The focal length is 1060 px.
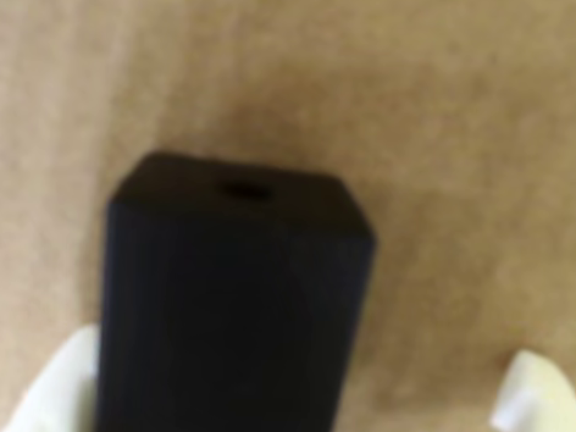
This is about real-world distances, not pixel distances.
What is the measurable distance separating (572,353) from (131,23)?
2.02 inches

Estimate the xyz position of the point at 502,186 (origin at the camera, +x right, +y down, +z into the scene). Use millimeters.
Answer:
(19, -3, 93)

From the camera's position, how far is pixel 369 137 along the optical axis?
0.300 feet

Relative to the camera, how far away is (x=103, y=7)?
0.087 meters

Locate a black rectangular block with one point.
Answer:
(233,347)

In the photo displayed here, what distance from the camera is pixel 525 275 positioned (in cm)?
9.7

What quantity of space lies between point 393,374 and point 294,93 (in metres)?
0.030

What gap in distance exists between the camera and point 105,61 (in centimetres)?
8.9

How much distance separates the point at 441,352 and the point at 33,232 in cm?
4.0

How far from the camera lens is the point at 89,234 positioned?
0.096 metres

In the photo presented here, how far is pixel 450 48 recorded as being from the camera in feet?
0.289

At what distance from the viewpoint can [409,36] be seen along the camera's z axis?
0.288ft

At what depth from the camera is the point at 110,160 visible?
0.305ft

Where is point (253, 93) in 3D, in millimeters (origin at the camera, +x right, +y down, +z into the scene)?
(-3, -11, 90)
